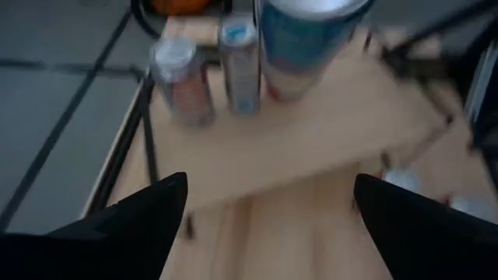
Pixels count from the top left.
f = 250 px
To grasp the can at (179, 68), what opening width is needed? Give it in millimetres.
The can at (179, 68): about 58 mm.
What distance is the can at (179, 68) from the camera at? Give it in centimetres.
27.7 cm from the camera.
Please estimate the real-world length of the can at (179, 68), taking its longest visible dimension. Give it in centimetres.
around 11.7 cm
